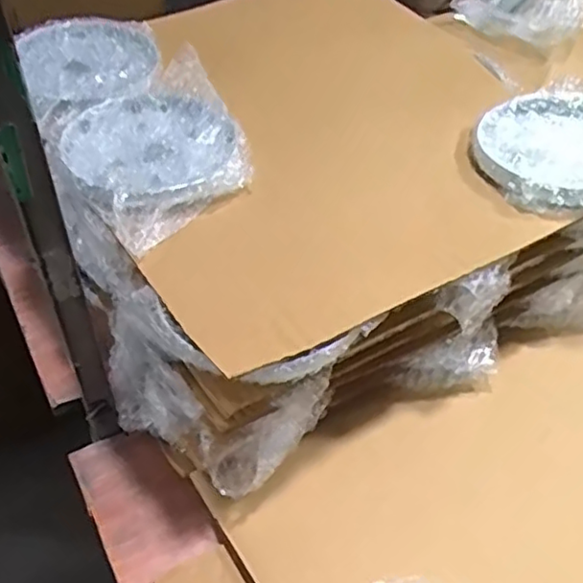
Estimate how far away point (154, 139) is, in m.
0.490
